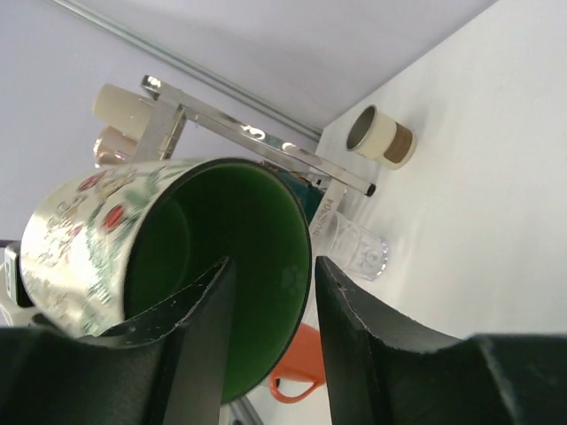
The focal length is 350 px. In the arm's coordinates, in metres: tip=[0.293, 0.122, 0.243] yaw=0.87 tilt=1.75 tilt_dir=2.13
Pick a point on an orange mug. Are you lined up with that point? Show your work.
Orange mug: at (299, 365)
Going straight down, the gripper lands at: (274, 262)
Error right in the picture ≈ -0.245 m, ignoring height (the point only appears right of the landing spot because of the viewpoint)
Error up in the picture ≈ 0.176 m, ignoring height (the point only appears below the landing spot because of the viewpoint)
Picture right, in the arm's axes = (cos(yaw), sin(yaw)) = (cos(0.87), sin(0.87)) = (0.645, 0.764)
Picture up, in the arm's axes = (-sin(yaw), cos(yaw)) = (-0.764, 0.645)
Move = error right × picture right + error up × picture up = -0.245 × (0.645, 0.764) + 0.176 × (-0.764, 0.645) = (-0.292, -0.074) m
Goal = tip + move = (0.293, 0.122) + (-0.292, -0.074) = (0.001, 0.048) m
Distance to move = √((-0.292)² + (-0.074)²) = 0.301 m
Lined up (within 0.02 m)? 0.301 ≥ 0.02, so no
